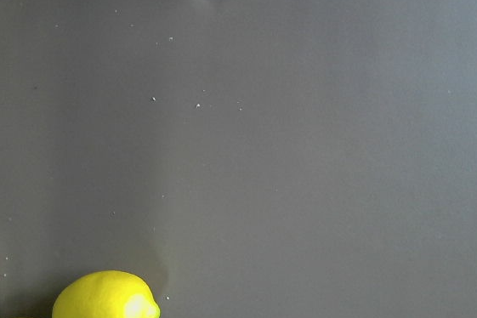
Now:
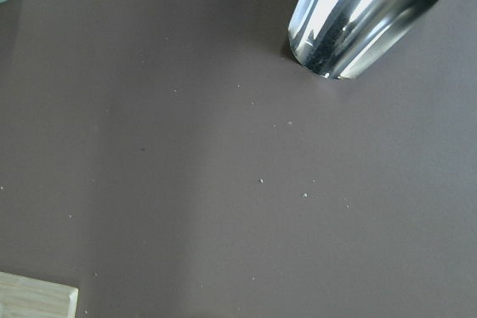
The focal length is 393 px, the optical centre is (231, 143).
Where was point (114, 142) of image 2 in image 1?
[6, 85]
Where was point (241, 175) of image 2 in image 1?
[134, 96]
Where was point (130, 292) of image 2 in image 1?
[46, 231]
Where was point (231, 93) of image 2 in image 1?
[110, 19]
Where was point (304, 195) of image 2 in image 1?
[198, 105]
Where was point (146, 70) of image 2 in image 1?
[26, 10]
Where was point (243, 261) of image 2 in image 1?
[151, 181]
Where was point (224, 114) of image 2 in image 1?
[106, 40]
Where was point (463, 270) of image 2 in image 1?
[364, 154]
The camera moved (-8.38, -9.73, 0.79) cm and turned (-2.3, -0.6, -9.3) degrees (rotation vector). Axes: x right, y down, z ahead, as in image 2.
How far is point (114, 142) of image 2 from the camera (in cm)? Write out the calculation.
Same point in image 1: (6, 85)
Lens distortion: small
Without the rotation = (6, 85) rotated by (2.3, 0.6, 9.3) degrees = (23, 34)
Parallax in y = 34 - 142 = -108 px
Pixels from centre = 34 - 143 = -109 px
Depth = (focal length * move down - pixels from centre * move ahead) / parallax = (393 * (-9.73) - (-109) * 0.79) / (-108) = (-3823.89 - (-86.11)) / (-108) = -3737.78 / (-108) = 34.6 cm
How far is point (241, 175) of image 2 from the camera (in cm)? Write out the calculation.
Same point in image 1: (134, 96)
Lens distortion: small
Without the rotation = (134, 96) rotated by (2.3, 0.6, 9.3) degrees = (148, 65)
Parallax in y = 65 - 175 = -110 px
Pixels from centre = 65 - 143 = -78 px
Depth = (focal length * move down - pixels from centre * move ahead) / parallax = (393 * (-9.73) - (-78) * 0.79) / (-110) = (-3823.89 - (-61.62)) / (-110) = -3762.27 / (-110) = 34.2 cm
